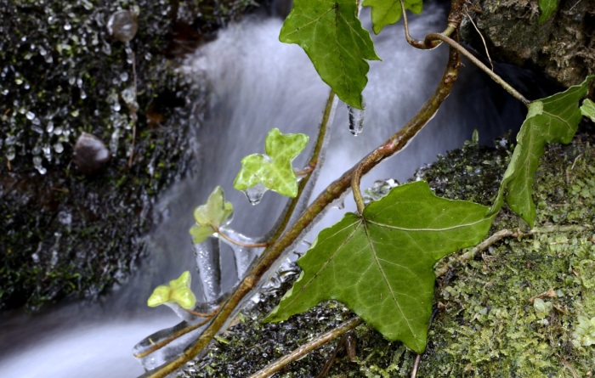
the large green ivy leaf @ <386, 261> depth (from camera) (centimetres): 24.7
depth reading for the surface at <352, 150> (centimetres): 43.1
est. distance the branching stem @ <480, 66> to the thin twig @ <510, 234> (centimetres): 6.2
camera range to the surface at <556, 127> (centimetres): 27.3
